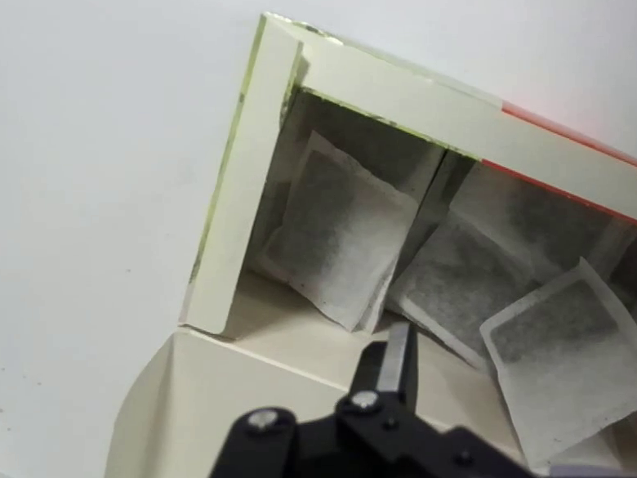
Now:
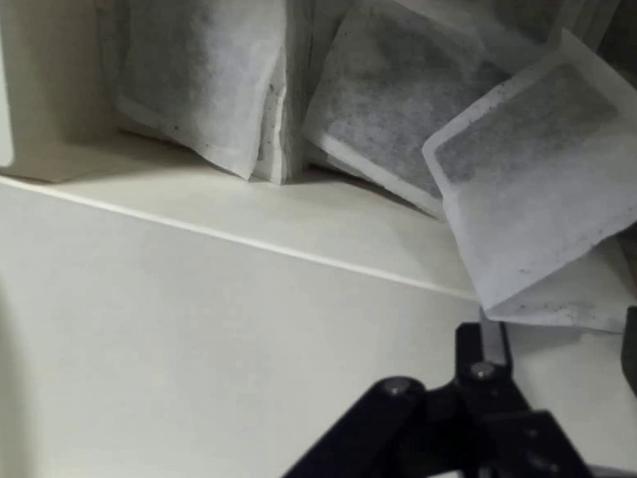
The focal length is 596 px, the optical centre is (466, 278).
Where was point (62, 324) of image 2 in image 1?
[214, 434]
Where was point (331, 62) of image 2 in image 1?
[420, 253]
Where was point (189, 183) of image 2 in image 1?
[313, 334]
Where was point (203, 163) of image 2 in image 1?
[318, 312]
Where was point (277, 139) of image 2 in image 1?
[377, 306]
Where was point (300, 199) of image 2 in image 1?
hidden
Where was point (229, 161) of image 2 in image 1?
[339, 316]
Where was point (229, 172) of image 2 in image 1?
[337, 323]
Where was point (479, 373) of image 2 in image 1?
on the gripper
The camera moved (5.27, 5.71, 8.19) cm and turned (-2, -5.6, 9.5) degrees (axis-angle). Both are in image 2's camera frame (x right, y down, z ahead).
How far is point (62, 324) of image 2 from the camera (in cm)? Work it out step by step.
In image 1: (214, 434)
Lens distortion: small
Without the rotation = (214, 434) rotated by (2, 5.6, -9.5) degrees = (308, 440)
Parallax in x = 308 − 62 = 246 px
Pixels from centre = 308 − 466 = -158 px
Depth = (focal length × move right − pixels from centre × move ahead) ÷ parallax = (596 × 5.27 − (-158) × 8.19) ÷ 246 = (3140.92 − (-1294.02)) ÷ 246 = 4434.94 ÷ 246 = 18.0 cm
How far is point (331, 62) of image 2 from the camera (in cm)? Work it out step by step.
In image 1: (420, 253)
Lens distortion: small
Without the rotation = (420, 253) rotated by (2, 5.6, -9.5) degrees = (473, 235)
Parallax in y = 235 − 62 = 173 px
Pixels from centre = 235 − 278 = -43 px
Depth = (focal length × move down − pixels from centre × move ahead) ÷ parallax = (596 × 5.71 − (-43) × 8.19) ÷ 173 = (3403.16 − (-352.17)) ÷ 173 = 3755.33 ÷ 173 = 21.7 cm
